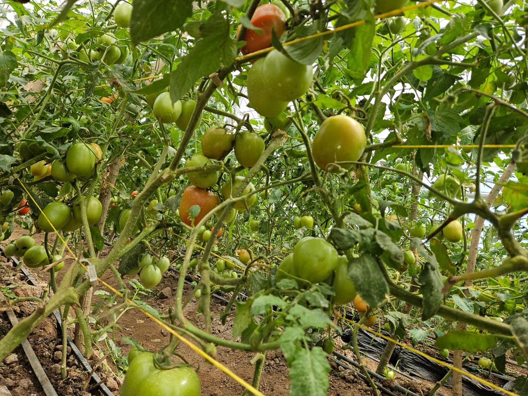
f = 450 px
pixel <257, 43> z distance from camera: 50cm
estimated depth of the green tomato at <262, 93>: 48cm
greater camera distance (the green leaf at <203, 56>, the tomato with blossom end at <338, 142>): the tomato with blossom end
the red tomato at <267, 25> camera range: 49cm
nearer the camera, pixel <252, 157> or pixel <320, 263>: pixel <320, 263>
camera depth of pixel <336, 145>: 51cm
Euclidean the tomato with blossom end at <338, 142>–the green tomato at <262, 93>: 10cm
